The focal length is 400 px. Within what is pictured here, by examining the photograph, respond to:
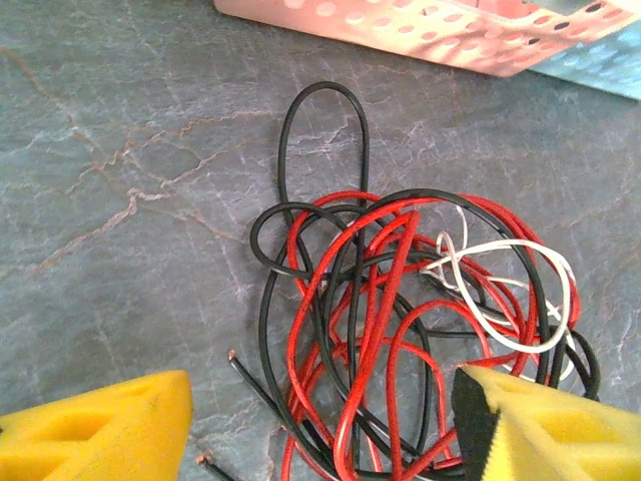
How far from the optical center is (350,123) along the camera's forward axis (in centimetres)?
19.6

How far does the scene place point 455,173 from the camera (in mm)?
227

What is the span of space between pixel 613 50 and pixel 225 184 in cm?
25.6

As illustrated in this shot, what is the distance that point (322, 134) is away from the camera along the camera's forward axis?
18.7 centimetres

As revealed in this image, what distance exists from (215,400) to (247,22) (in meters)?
0.16

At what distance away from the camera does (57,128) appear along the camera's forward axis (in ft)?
0.44

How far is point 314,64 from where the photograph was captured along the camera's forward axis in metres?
0.19

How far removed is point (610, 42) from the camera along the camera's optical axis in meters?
0.23

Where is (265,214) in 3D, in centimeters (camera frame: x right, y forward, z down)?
(-2.0, 16.1, -1.1)

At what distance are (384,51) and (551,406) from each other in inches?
7.67

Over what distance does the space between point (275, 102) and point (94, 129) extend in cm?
7.5

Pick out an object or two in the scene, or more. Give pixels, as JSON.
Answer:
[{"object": "red core", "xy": [371, 331]}]

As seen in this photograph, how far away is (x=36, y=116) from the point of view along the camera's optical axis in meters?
0.13

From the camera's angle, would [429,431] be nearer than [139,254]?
No

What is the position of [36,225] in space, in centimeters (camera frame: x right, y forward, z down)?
(-9.2, 12.9, -0.5)

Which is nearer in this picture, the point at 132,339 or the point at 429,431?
the point at 132,339

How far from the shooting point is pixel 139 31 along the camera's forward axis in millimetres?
153

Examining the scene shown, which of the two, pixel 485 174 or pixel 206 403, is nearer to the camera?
pixel 206 403
